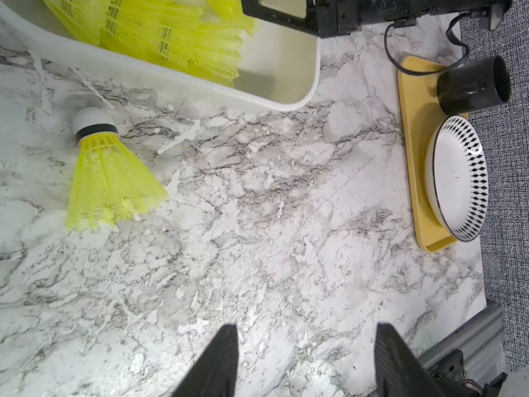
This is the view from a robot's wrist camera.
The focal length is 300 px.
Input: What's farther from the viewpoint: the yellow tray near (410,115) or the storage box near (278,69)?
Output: yellow tray
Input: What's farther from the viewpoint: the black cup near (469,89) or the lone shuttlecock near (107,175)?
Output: black cup
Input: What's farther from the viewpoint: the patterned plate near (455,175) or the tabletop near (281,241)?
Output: patterned plate
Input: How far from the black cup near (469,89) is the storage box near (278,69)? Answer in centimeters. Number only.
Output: 36.7
